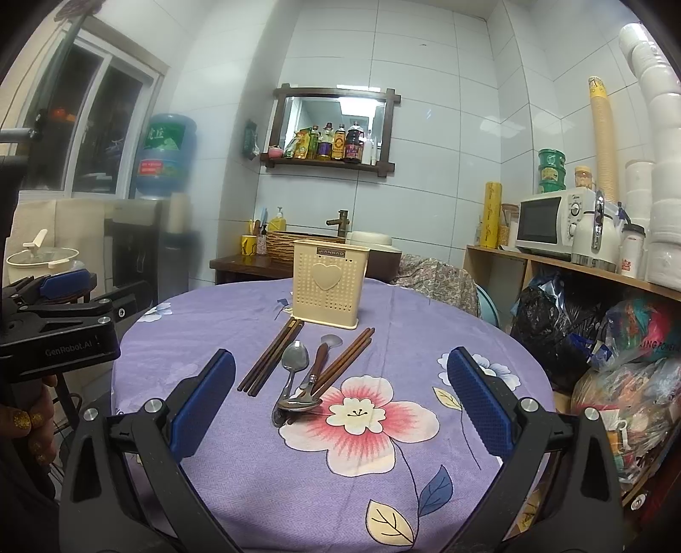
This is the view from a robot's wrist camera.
The distance from the camera to the cream perforated utensil holder located at column 328, row 285 is 1.6ft.
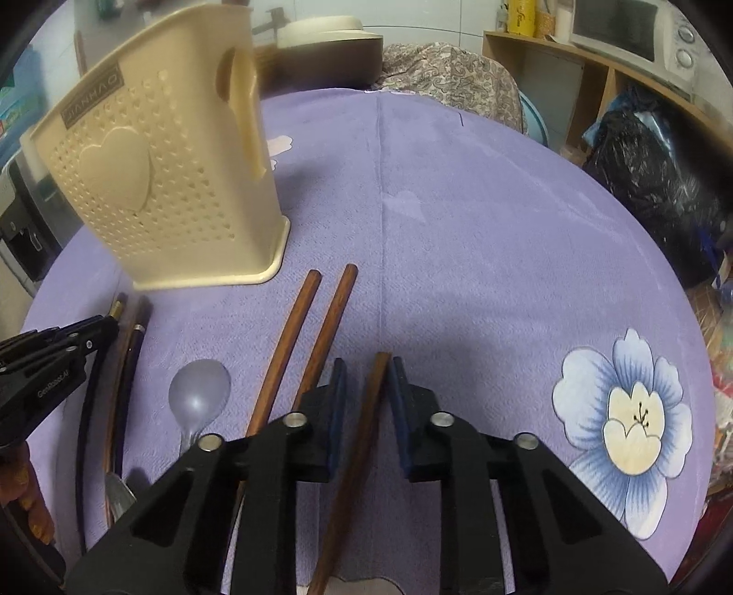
The distance from the camera to point column 469, row 267 is 0.5ft.
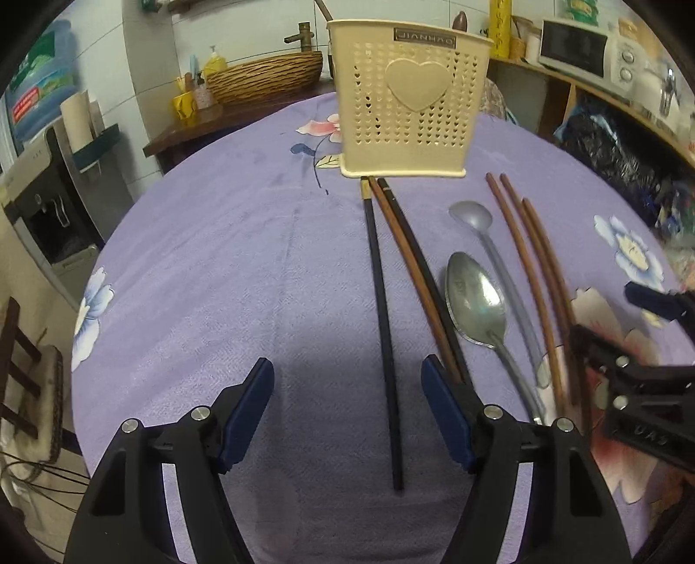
The distance from the camera to the metal spoon located at column 478, row 304 is 0.4ft.
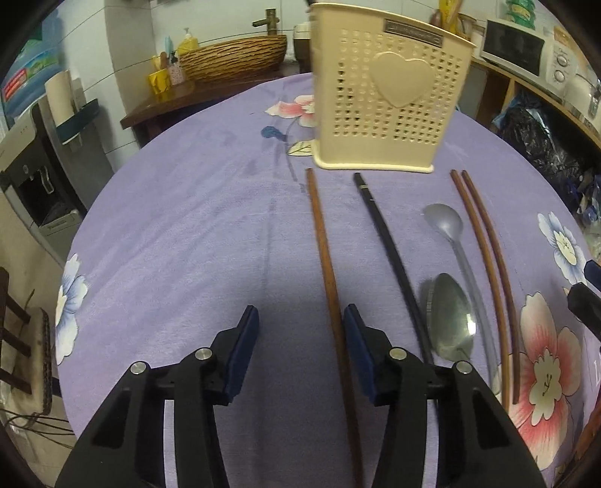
The distance from the camera to the black chopstick located at column 390, row 244 is 0.5ft.
